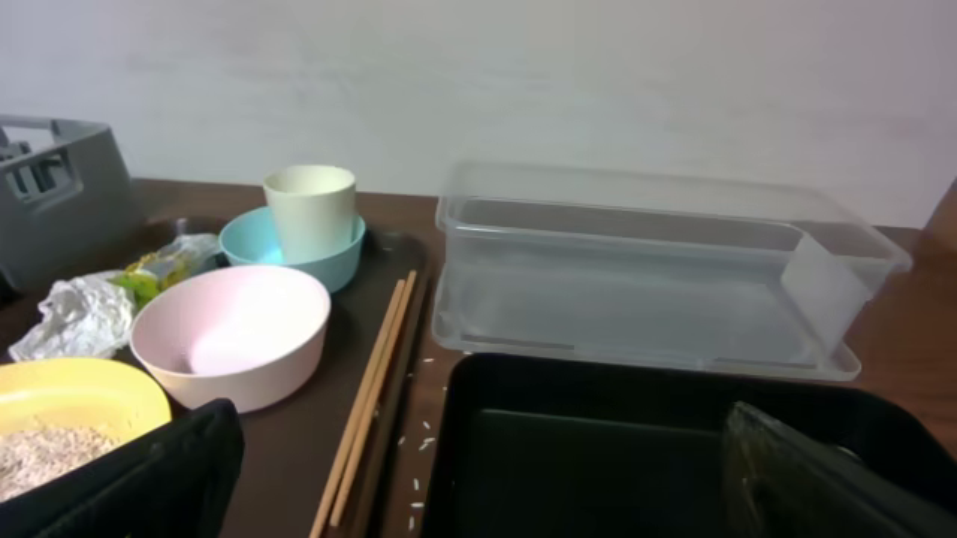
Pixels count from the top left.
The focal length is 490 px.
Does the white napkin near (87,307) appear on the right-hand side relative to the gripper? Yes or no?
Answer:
no
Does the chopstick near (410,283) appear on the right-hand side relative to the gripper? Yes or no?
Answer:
no
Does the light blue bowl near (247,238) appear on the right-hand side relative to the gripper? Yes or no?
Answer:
no
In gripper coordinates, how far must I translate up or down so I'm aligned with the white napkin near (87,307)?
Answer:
down 0.098 m
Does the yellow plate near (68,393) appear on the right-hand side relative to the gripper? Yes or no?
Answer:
no
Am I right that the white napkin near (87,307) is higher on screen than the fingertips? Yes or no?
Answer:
yes
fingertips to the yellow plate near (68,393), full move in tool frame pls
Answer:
left 0.254 m; down 0.125 m; forward 0.165 m
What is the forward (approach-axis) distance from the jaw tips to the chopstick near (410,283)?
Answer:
0.312 m
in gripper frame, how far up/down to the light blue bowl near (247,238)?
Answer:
down 0.082 m
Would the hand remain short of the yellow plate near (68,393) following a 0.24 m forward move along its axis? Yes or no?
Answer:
no
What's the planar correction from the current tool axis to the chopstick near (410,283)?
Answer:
left 0.058 m; down 0.120 m
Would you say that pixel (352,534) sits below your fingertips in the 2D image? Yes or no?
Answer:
yes
